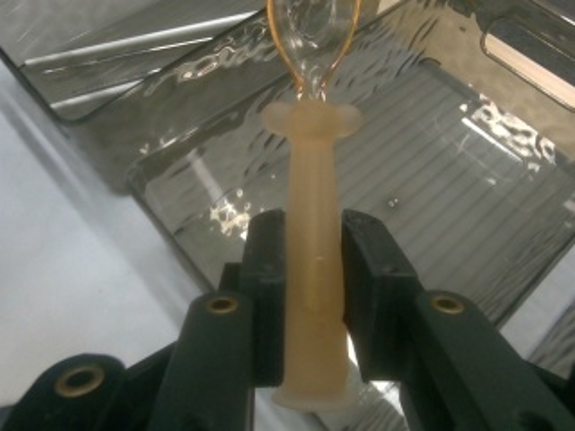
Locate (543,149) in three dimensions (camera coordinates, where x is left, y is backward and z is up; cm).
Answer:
(-18.4, -28.3, 4.7)

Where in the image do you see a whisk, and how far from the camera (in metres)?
(311, 270), 0.081 metres

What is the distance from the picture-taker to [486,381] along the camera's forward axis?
51 millimetres

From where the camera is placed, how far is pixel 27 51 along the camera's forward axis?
29.3 cm

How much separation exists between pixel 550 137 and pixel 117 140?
0.292 m

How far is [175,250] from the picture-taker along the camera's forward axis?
0.526 feet

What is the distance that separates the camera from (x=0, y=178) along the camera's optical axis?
25.5cm

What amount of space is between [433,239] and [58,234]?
0.235 metres

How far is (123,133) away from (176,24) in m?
0.165

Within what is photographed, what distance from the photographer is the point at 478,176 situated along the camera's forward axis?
27.1 centimetres

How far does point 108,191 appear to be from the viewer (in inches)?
9.99

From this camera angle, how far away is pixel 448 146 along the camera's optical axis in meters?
0.282

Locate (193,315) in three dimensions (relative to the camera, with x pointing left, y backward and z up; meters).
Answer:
(0.016, -0.066, -0.017)

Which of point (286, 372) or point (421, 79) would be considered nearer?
point (286, 372)

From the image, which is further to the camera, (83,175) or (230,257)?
(83,175)

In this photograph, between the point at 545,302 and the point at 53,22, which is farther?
the point at 53,22

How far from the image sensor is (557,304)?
0.235 metres

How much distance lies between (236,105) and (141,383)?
157 mm
